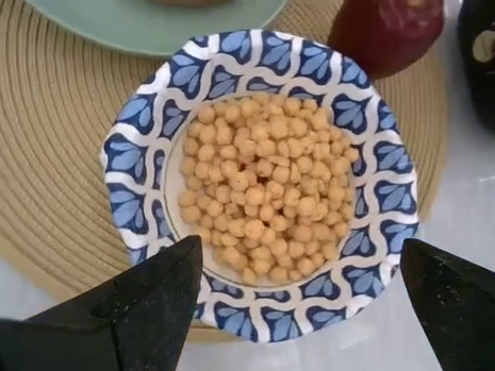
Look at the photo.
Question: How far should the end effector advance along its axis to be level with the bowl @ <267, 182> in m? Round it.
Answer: 0.11

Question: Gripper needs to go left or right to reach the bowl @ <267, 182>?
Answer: left

